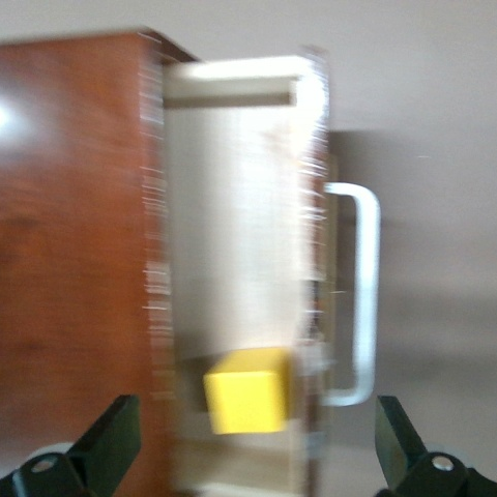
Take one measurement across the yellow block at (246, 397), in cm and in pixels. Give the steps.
Physical span ≈ 6.1 cm
Edges: (246, 349), (246, 432)
Span in pixels = 432 − 349 = 83 px
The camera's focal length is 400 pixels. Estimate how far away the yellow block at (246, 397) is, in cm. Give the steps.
Depth = focal length × physical span / span in pixels = 400 × 6.1 / 83 = 29.4 cm
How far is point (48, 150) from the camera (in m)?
0.26
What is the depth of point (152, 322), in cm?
26.2
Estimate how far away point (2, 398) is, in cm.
30.2
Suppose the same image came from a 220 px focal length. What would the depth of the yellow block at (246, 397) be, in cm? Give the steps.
Depth = focal length × physical span / span in pixels = 220 × 6.1 / 83 = 16.2 cm
